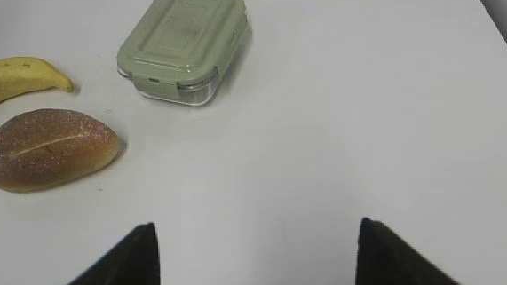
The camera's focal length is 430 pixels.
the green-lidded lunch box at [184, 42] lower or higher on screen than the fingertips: higher
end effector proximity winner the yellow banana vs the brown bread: brown bread
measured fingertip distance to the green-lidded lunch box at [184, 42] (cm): 34
